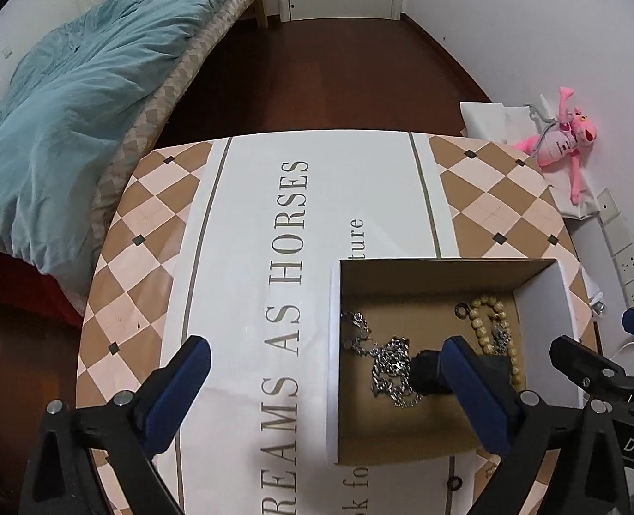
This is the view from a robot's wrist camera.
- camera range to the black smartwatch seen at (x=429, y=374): 6.6 in
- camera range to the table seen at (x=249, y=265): 9.8 in
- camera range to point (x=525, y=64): 24.6 in
